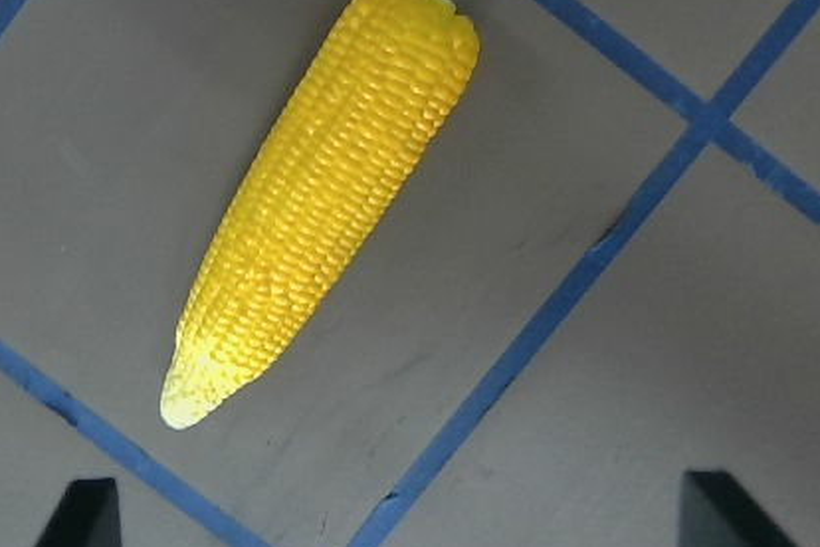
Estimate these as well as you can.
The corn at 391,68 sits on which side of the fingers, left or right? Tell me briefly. Relative to my fingers, the corn at 391,68 is on my right.
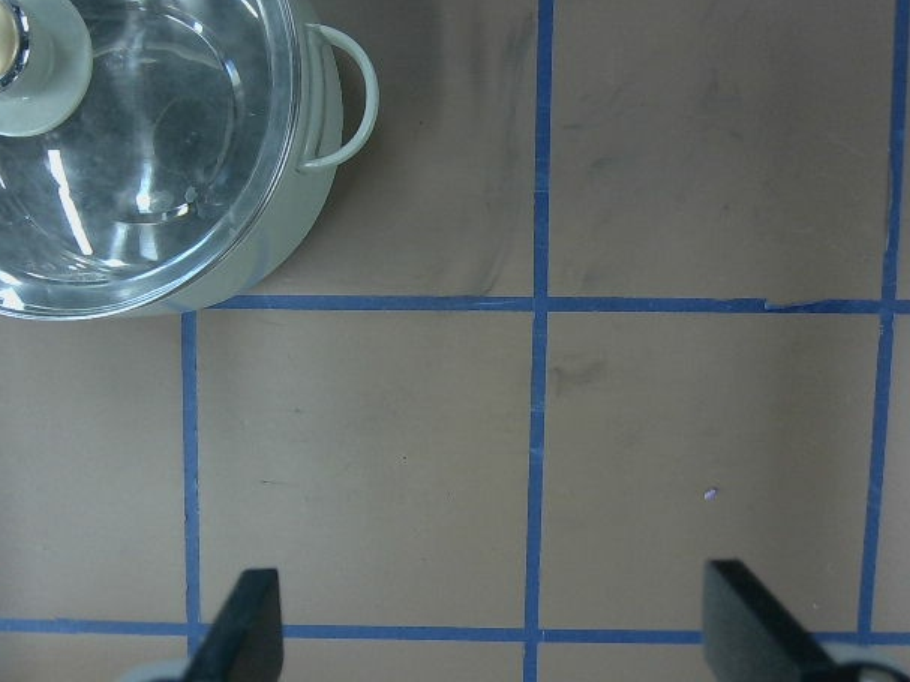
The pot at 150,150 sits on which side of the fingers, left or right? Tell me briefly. Relative to my fingers, the pot at 150,150 is on my left.
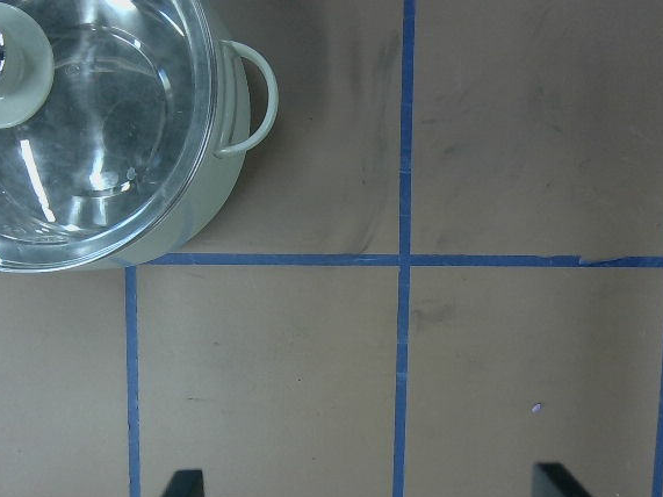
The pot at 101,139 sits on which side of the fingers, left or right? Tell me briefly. Relative to my fingers, the pot at 101,139 is on my left.
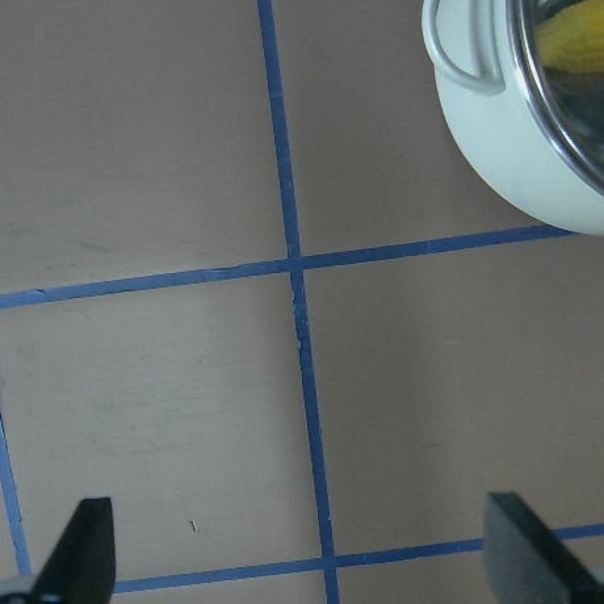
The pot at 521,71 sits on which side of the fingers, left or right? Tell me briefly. Relative to my fingers, the pot at 521,71 is on my right.
